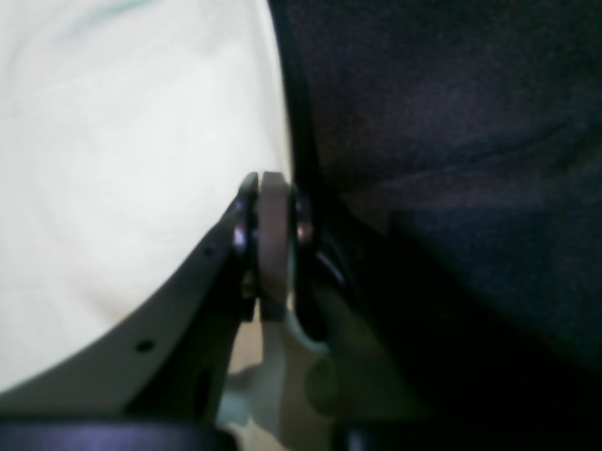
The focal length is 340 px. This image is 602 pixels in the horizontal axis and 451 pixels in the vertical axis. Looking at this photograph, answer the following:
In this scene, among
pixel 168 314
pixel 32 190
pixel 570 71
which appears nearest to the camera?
pixel 168 314

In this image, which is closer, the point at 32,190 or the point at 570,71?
the point at 570,71

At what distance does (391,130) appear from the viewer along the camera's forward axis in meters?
0.109

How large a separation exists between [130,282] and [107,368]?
9.2cm

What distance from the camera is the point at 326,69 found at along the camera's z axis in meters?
0.111

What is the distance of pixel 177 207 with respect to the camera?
12.9 centimetres

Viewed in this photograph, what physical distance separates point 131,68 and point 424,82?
0.340 feet

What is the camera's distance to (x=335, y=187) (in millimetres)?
116

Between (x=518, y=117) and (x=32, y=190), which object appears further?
(x=32, y=190)

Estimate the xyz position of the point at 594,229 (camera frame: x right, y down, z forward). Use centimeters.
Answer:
(8.1, 0.1, 9.9)

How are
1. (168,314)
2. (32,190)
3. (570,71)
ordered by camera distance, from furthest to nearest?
(32,190), (570,71), (168,314)

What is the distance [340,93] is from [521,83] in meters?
0.051

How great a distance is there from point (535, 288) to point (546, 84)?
5.8cm

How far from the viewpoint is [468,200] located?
10.7cm

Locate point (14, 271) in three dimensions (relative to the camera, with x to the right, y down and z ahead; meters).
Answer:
(-0.139, 0.022, 0.158)

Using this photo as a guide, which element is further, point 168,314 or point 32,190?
point 32,190

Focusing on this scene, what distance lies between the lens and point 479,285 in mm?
108

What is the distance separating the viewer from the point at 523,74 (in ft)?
0.327

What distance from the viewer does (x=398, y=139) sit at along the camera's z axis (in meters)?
0.109

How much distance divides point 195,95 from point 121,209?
2.14 inches

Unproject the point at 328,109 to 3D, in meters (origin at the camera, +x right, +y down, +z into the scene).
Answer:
(0.009, -0.038, 0.113)

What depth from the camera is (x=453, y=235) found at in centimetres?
10.9

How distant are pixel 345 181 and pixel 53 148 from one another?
0.126 metres
